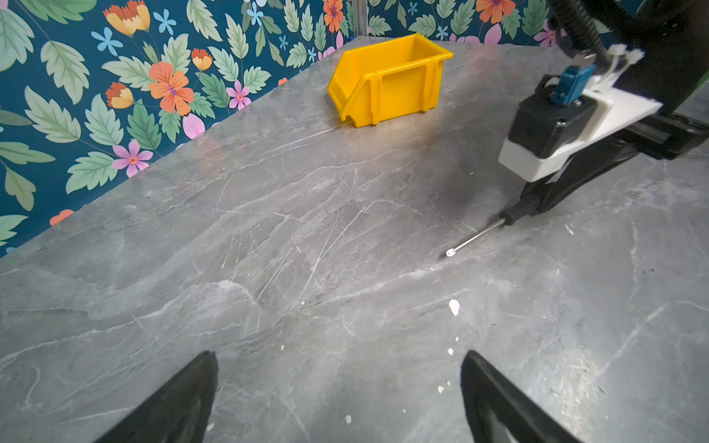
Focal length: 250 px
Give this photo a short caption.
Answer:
Robot arm at a grey marbled table
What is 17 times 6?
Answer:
17 times 6 is 102.
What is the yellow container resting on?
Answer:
The grey marbled surface
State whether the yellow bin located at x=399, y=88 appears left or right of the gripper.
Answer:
right
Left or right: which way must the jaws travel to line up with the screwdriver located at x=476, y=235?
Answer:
right
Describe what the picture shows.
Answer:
A robot arm with a thin metal-tipped tool reaches over a grey marbled surface with a yellow bin on it and a floral-patterned backdrop behind.
